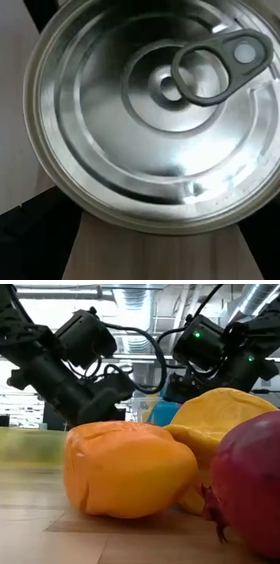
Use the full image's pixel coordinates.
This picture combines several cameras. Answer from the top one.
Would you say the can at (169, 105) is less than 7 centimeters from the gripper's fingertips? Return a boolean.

True

